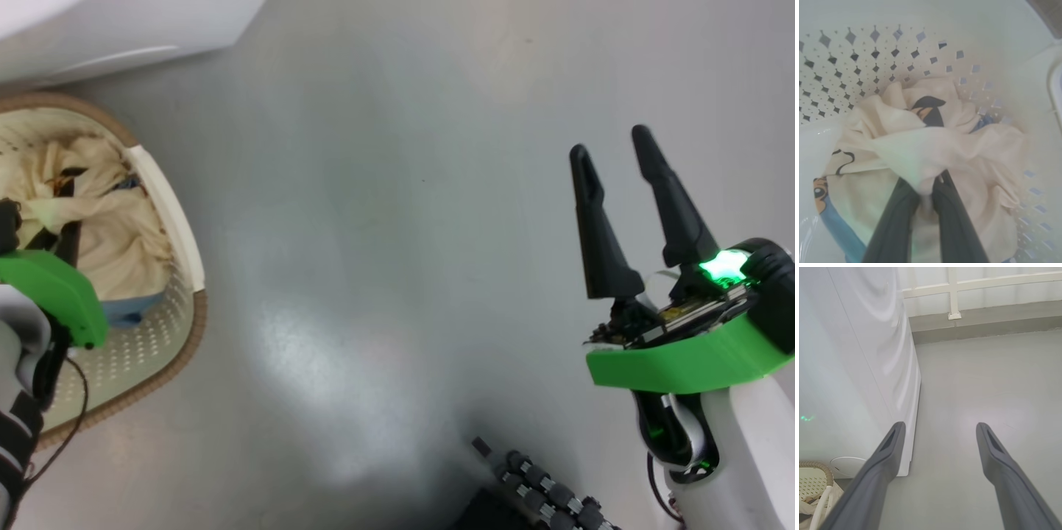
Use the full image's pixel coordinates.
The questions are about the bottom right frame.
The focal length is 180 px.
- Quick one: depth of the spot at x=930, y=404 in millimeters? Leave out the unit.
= 653
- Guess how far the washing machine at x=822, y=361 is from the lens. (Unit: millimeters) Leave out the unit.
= 221
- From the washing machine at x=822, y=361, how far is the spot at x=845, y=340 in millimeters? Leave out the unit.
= 38
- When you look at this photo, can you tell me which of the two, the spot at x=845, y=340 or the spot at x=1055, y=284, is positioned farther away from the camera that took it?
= spot at x=1055, y=284
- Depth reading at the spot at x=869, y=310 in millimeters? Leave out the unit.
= 302
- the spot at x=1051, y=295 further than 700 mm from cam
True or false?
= true
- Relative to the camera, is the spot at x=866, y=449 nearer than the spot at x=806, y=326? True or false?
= false
